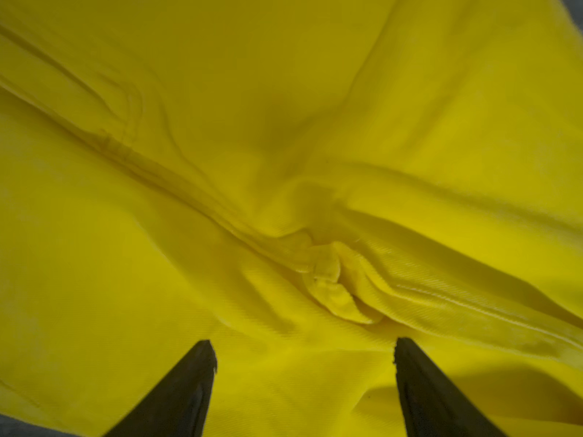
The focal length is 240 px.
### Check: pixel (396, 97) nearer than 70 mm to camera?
no

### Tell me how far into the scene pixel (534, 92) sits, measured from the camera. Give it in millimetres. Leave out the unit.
156

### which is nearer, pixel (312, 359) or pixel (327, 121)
pixel (327, 121)

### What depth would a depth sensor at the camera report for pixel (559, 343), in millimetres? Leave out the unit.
160

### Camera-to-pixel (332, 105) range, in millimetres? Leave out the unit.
147

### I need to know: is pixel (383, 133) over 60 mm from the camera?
yes

